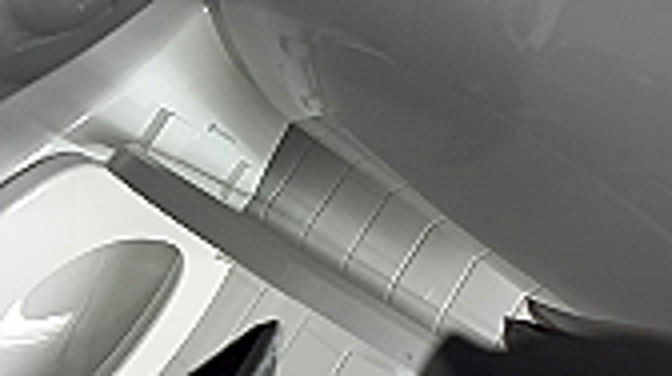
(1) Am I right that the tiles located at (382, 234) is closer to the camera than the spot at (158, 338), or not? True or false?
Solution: False
